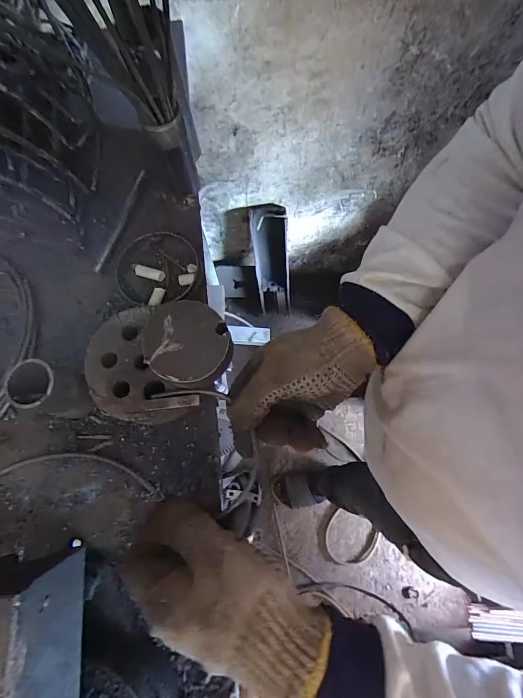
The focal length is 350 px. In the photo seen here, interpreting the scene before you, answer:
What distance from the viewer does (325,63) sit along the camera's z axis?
2.014 feet

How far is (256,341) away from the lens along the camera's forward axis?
3.454ft

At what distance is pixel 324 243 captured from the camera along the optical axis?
1.15 meters

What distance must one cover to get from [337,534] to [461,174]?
3.636 feet

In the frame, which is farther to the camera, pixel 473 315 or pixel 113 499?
pixel 113 499

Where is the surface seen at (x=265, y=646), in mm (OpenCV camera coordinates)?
(2, 166, 196)

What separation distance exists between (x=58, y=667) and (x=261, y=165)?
2.869 ft

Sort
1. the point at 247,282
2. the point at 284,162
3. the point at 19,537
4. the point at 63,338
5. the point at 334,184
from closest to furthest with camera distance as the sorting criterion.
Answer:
the point at 19,537
the point at 63,338
the point at 284,162
the point at 334,184
the point at 247,282

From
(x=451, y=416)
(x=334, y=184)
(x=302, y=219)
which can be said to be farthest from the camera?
(x=302, y=219)

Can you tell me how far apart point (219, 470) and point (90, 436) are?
13.4 cm

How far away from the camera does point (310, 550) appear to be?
109.4cm

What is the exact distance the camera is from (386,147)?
0.81 metres

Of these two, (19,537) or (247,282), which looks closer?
(19,537)

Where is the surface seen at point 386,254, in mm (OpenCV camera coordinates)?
(104, -78, 290)

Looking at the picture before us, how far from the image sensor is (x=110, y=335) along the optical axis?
0.33 metres

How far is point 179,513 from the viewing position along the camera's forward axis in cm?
26.0

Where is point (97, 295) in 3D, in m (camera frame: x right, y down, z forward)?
(-0.182, -0.060, 0.388)

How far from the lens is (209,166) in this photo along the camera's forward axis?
0.80 metres

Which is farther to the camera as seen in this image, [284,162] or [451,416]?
[284,162]

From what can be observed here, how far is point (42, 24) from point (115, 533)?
465mm

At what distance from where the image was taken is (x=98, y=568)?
0.31m

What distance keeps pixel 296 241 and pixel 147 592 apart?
1.05 m

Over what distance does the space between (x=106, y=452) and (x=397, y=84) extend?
802mm
